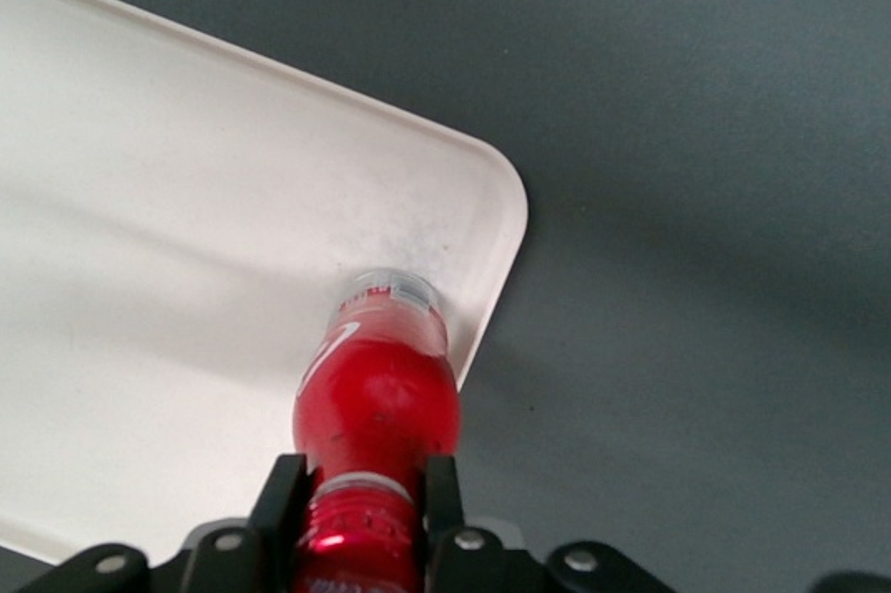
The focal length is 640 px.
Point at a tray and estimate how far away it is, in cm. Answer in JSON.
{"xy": [120, 213], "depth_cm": 29.5}
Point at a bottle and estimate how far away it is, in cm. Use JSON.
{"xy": [376, 411], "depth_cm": 15.8}
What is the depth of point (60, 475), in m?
0.313
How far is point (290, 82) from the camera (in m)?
0.287
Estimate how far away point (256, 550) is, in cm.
10.8
